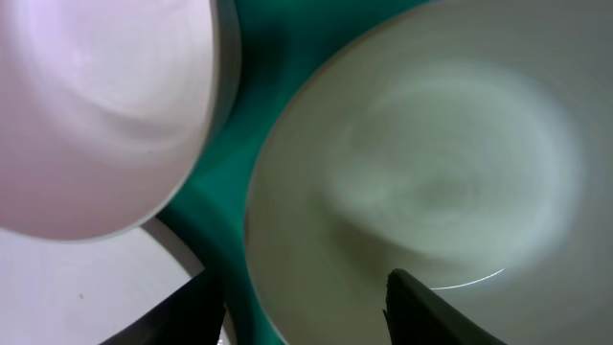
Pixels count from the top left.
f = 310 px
| fingertip plane to the teal tray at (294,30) (cm) | 5 |
| lateral and vertical end effector move to the teal tray (cm) | left 0, up 7 |
